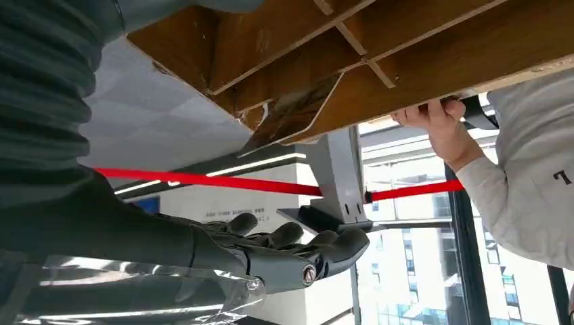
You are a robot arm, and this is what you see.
Question: Depth estimate for the spot at pixel <469, 242>, please. Use metres. Number only.
Answer: 2.85

